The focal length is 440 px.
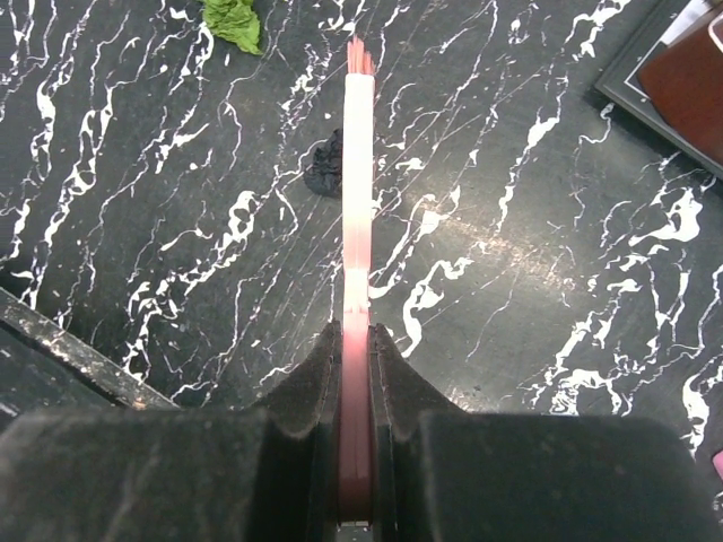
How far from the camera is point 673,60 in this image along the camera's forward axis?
0.28m

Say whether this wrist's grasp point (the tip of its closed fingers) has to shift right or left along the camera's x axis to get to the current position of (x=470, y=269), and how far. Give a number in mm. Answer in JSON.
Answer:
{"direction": "right", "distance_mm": 88}

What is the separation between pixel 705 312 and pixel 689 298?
0.01 m

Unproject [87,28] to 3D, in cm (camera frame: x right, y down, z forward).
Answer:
(-24.8, -22.3, 39.6)

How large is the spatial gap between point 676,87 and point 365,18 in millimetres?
232

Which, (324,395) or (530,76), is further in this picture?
(530,76)

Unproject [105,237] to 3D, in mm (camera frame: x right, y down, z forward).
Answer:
(-235, -35, 402)

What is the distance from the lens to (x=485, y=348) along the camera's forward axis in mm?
356

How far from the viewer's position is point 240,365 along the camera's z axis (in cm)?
38.8

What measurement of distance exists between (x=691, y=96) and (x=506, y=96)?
12.0cm

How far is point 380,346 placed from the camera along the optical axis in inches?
4.74

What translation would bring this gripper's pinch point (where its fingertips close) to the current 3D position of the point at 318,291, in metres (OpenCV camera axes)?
(-0.036, -0.006, 0.225)

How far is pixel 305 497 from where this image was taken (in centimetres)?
3.8

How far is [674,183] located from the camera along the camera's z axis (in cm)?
32.9

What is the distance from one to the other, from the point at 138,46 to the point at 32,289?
0.25m

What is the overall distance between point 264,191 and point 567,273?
0.26 m

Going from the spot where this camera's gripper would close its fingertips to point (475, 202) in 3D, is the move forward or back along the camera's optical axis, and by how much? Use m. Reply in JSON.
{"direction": "forward", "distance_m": 0.203}

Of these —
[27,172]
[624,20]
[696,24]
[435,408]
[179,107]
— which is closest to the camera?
[435,408]

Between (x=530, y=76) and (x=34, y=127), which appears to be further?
(x=34, y=127)

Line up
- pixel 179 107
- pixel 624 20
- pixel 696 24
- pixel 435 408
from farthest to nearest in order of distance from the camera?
1. pixel 179 107
2. pixel 624 20
3. pixel 696 24
4. pixel 435 408

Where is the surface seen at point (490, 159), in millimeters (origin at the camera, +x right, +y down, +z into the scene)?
(102, -91, 349)

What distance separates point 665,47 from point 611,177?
93 mm

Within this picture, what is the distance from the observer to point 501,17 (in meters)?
0.34

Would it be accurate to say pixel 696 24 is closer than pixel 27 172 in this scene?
Yes

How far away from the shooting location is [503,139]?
1.137 ft

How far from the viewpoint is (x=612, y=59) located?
1.089ft

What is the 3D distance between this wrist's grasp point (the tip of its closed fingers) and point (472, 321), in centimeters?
22.7
